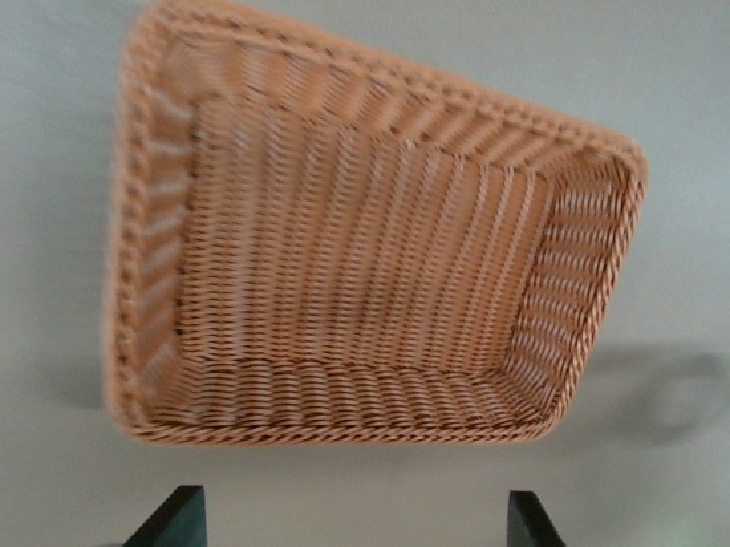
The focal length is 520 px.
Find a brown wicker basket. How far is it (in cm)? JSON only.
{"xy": [360, 252], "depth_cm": 37.1}
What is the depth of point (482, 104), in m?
0.306
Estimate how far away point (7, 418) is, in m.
0.328
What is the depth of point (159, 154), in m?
0.270
